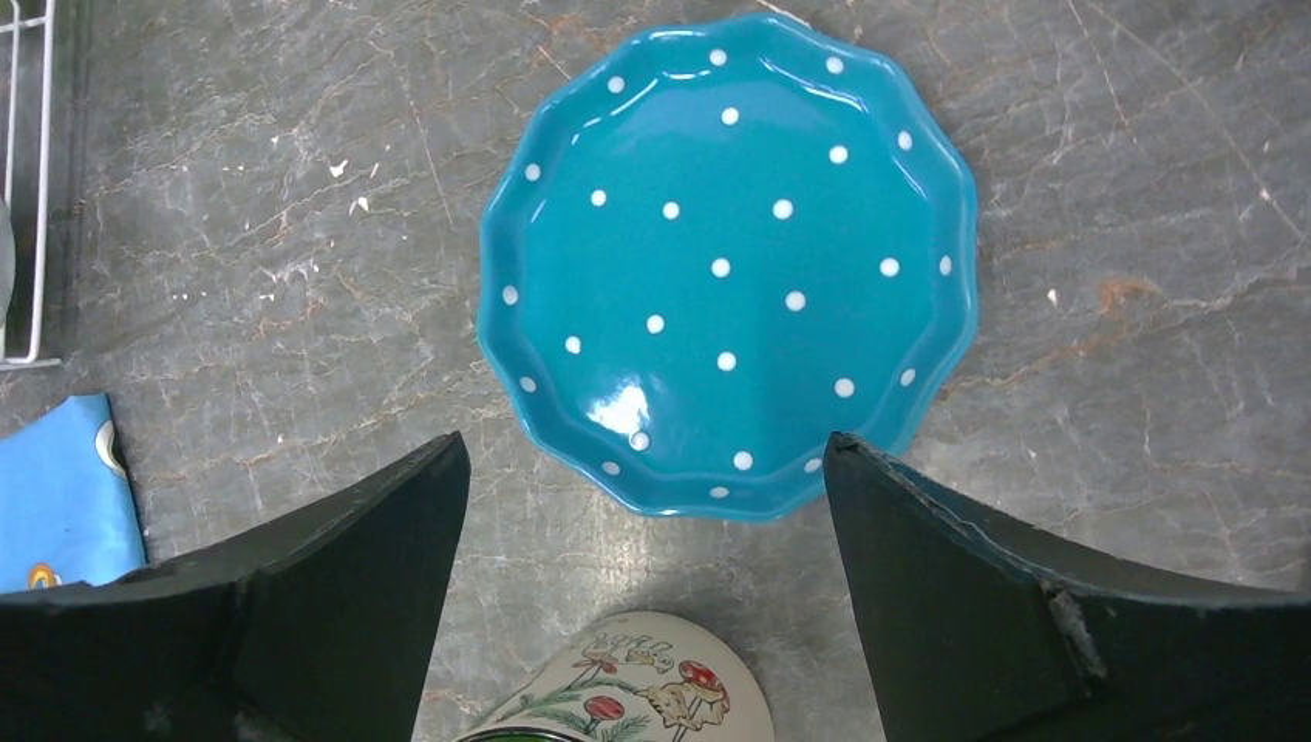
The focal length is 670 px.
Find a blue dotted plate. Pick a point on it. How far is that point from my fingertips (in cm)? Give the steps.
Where the fingertips would meet: at (645, 448), depth ≈ 15.0 cm
Blue dotted plate: at (730, 302), depth ≈ 26.8 cm
Ahead = object depth - fingertip depth = 26.8 - 15.0 = 11.8 cm
Right of the fingertips ≈ 3.3 cm
Down from the fingertips ≈ -4.5 cm
Distance = √(ahead² + right² + down²) = √(11.8² + 3.3² + (-4.5)²) = 13.1 cm
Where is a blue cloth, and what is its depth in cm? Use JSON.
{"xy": [70, 532], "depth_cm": 36.3}
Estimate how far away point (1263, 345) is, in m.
0.23
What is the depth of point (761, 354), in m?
0.26
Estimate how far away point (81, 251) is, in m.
0.39
